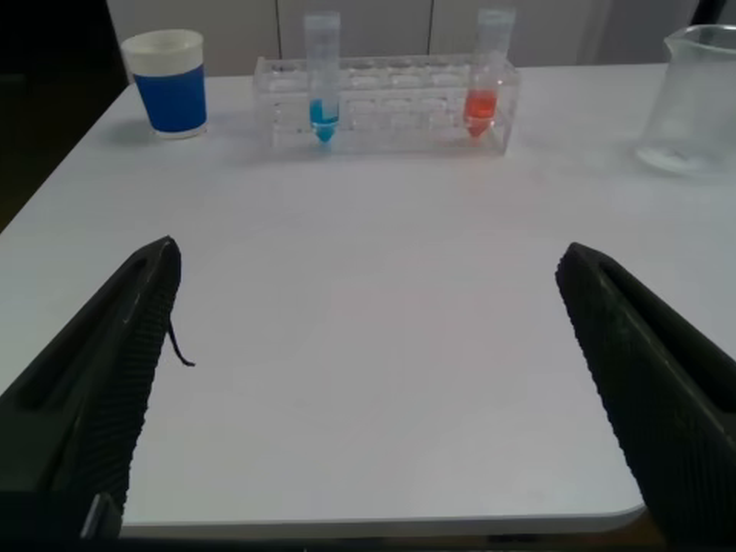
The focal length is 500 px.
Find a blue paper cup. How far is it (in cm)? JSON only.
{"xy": [163, 52], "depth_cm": 45.7}
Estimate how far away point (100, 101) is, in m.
2.663
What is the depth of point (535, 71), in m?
0.642
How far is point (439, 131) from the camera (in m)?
0.478
